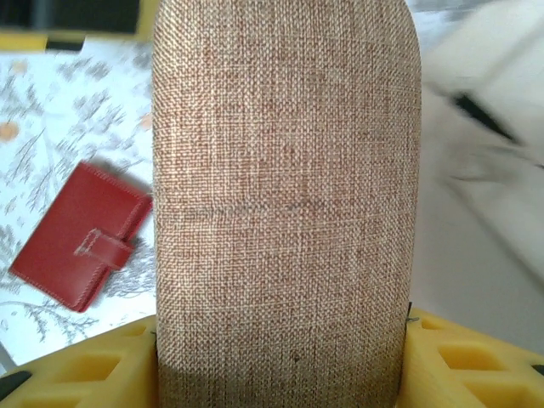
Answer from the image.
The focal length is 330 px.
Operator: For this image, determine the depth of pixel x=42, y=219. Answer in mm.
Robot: The camera is 267 millimeters from pixel x=42, y=219.
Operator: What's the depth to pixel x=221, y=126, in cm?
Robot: Close to 6 centimeters.
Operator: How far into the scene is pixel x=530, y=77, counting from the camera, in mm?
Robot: It's roughly 236 millimeters from the lens.
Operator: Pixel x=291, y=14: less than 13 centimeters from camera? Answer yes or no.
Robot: Yes
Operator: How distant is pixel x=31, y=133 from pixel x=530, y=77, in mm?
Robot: About 415 millimeters, straight-line.
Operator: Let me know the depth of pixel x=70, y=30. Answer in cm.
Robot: Approximately 12 centimeters.
